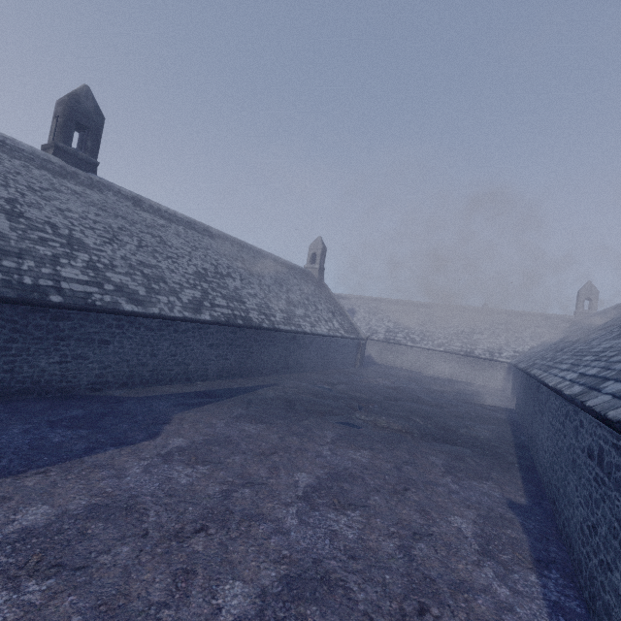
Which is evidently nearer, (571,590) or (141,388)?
(571,590)

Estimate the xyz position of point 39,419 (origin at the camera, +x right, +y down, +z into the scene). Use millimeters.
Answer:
(-6854, 2759, 7848)

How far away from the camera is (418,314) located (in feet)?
137

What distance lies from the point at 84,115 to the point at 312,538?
1966 cm

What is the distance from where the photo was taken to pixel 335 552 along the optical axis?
4871 mm

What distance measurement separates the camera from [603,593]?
13.5ft

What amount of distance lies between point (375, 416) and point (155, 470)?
9.26 meters

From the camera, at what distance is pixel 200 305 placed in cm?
1458

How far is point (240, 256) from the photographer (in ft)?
73.3

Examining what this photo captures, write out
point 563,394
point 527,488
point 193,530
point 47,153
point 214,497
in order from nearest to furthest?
point 193,530 → point 214,497 → point 563,394 → point 527,488 → point 47,153

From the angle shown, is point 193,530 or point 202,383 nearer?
point 193,530

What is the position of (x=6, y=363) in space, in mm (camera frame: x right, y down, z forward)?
(-8442, 1468, 8617)

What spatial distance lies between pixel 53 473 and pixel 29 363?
4.99m

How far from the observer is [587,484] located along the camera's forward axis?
5258mm

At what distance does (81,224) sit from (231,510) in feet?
41.6

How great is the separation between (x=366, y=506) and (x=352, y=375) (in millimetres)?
18171

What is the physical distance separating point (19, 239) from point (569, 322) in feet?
149

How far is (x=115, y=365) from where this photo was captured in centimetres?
1112

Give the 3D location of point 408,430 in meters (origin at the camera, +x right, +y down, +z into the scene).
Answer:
(3.84, 4.68, 12.12)

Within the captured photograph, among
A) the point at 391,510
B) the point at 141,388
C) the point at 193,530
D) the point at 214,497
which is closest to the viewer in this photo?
the point at 193,530

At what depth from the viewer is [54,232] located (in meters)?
11.2

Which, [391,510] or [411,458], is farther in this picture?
[411,458]

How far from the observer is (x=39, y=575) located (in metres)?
3.70
